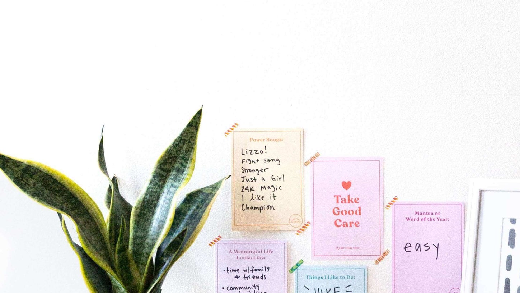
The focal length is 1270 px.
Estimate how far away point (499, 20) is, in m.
1.842
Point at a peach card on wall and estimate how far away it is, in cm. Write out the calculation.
Pixel: (348, 207)
Edges: (346, 258), (348, 158)
Size in the image = √((348 - 346)² + (258 - 158)²) = 100 px
Actual size ≈ 14.6 cm
Depth = focal length · actual size / size in the image = 1270 · 14.6 / 100 = 185.4 cm
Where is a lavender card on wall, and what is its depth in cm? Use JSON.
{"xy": [250, 291], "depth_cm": 185.5}
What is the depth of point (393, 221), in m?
1.852
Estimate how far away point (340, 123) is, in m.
1.851
